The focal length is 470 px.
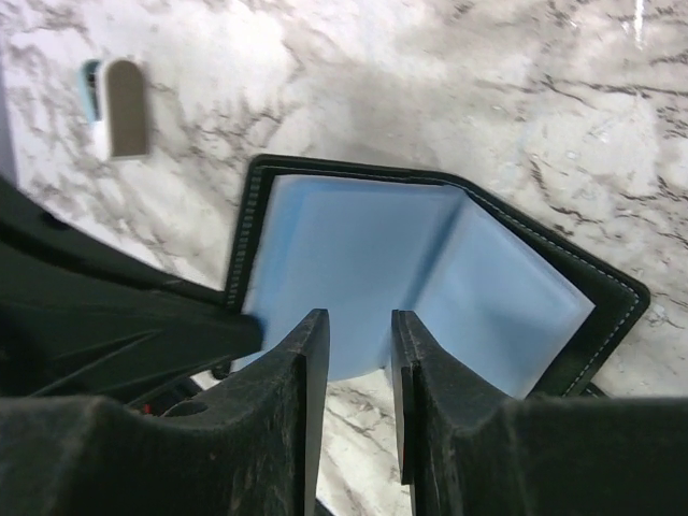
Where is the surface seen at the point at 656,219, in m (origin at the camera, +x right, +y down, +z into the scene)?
(0.096, -0.012, 0.136)

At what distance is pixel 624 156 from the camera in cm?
13.7

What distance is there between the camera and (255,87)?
0.794 feet

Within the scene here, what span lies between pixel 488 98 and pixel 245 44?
5.37 inches

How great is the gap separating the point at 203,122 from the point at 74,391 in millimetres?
170

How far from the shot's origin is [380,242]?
171 millimetres

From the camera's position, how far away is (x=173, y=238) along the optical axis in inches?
13.26

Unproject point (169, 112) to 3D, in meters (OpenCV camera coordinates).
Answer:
(-0.108, -0.091, 0.300)

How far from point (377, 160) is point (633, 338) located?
12.0 cm

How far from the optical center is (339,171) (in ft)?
0.50

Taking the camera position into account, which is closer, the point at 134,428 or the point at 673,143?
the point at 134,428

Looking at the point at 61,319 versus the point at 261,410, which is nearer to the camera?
the point at 261,410

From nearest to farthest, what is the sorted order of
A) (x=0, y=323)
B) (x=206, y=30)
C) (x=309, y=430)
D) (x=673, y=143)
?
(x=309, y=430) → (x=673, y=143) → (x=0, y=323) → (x=206, y=30)

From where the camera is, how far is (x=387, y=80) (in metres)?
0.19

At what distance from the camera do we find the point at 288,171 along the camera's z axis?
145mm

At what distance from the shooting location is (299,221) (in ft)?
0.51

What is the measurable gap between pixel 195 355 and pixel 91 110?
223 millimetres

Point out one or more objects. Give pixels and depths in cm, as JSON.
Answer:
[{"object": "holder", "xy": [612, 296], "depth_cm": 14.6}, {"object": "small white fitting", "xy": [124, 105], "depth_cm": 30.3}, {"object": "blue cards", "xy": [375, 242], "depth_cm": 17.1}]
